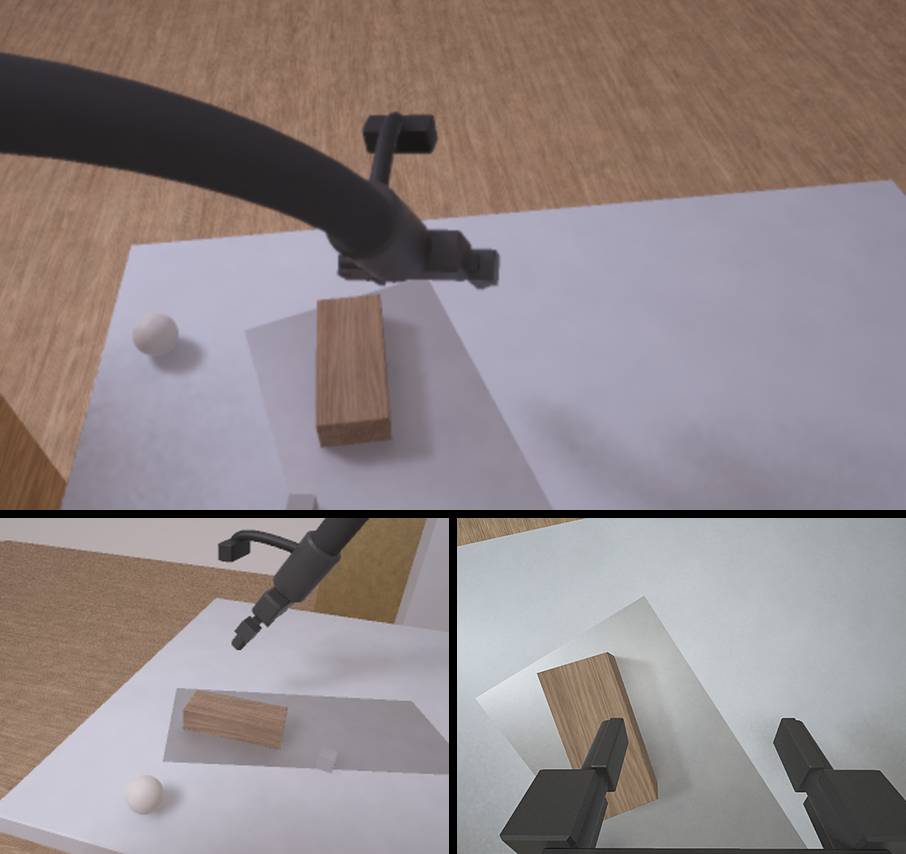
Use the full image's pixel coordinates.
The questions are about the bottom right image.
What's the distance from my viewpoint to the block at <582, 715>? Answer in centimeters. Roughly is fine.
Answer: About 19 centimeters.
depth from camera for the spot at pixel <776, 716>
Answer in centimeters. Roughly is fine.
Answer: About 26 centimeters.
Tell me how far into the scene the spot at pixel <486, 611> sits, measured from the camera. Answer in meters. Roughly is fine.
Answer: About 0.21 meters.
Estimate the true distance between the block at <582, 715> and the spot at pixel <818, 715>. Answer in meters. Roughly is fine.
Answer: About 0.27 meters.
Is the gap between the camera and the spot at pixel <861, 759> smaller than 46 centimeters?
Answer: Yep.
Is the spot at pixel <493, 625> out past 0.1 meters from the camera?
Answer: Yep.
